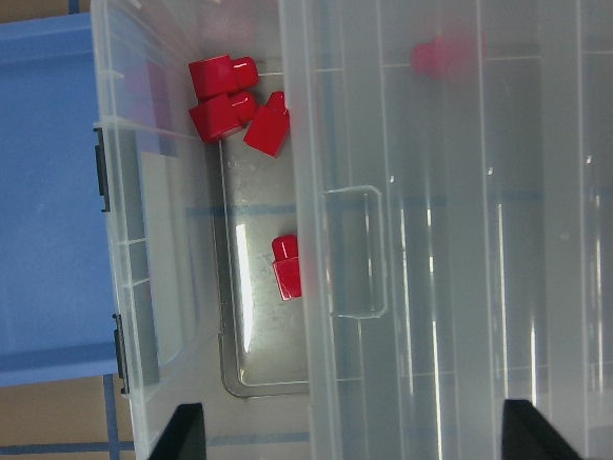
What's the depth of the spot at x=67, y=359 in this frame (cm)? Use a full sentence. In this image, the depth of the spot at x=67, y=359 is roughly 46.3 centimetres.
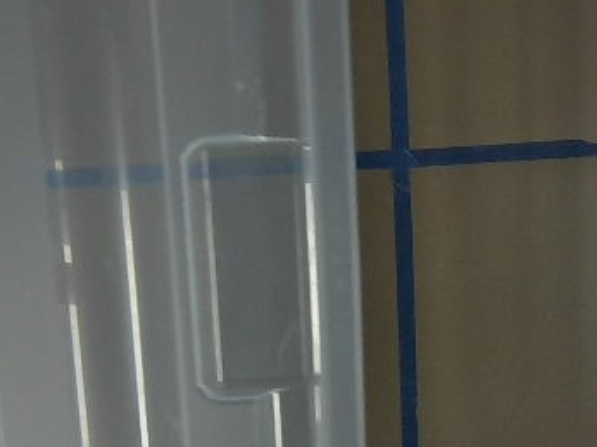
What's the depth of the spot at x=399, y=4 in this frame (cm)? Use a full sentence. In this image, the depth of the spot at x=399, y=4 is roughly 39.5 centimetres.
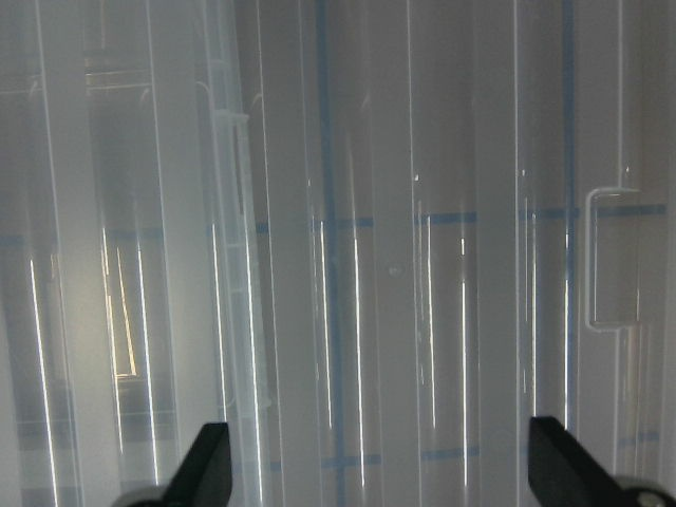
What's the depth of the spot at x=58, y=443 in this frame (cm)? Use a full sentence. In this image, the depth of the spot at x=58, y=443 is roughly 46.0 centimetres.
